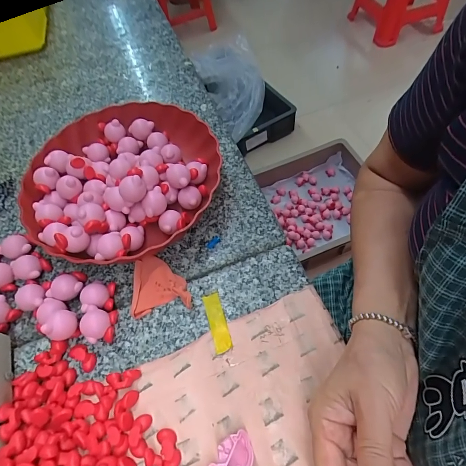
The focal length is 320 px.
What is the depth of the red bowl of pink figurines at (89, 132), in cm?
40.3
